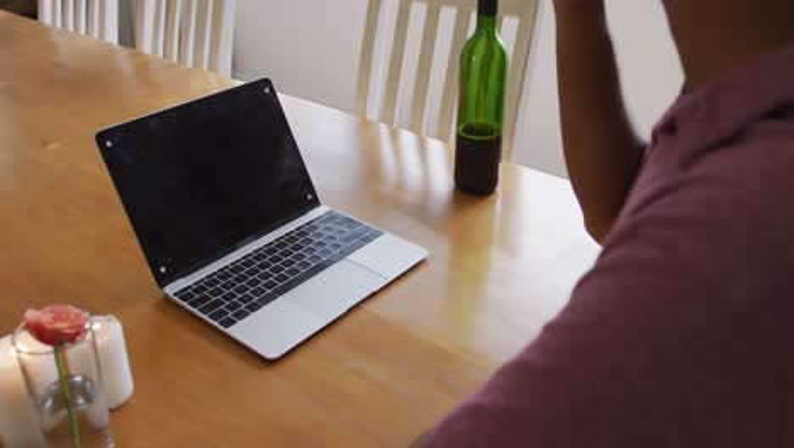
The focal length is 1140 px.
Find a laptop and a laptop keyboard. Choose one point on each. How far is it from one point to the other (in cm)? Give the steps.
Laptop: at (243, 219), depth: about 147.9 cm
Laptop keyboard: at (277, 268), depth: about 143.9 cm
Difference in the image plane: about 7.9 cm
Depth difference = 147.9 - 143.9 = 4.0 cm
Distance = sqrt(difference in the image plane^2 + depth difference^2) = sqrt(7.9^2 + 4.0^2) = 8.9 cm
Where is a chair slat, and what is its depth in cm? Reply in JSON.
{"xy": [453, 72], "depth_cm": 200.4}
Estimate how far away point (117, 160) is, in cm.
136.7
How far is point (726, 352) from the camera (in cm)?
87.4
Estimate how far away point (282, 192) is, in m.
1.531
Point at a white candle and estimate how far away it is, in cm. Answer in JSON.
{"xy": [112, 360], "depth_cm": 123.2}
